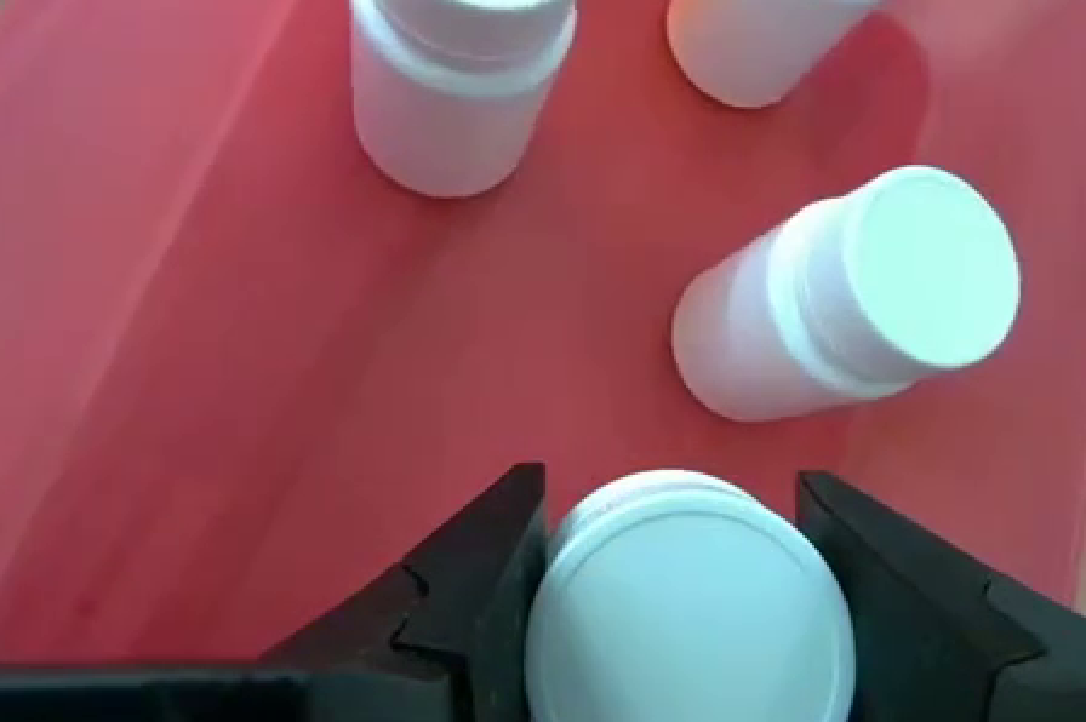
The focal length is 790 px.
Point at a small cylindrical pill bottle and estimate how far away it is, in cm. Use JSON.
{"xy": [861, 304], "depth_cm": 12.5}
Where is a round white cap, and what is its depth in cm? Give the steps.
Location: (910, 279)
Opposite edges: (804, 310), (1008, 242)
Size in the image = √((1008 - 804)² + (310 - 242)²) = 215 px
Physical size ≈ 3.7 cm
Distance = focal length × physical size / size in the image = 790 × 3.7 / 215 = 13.6 cm
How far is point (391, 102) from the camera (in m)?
0.144
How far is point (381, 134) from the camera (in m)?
0.160
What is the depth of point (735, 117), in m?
0.209
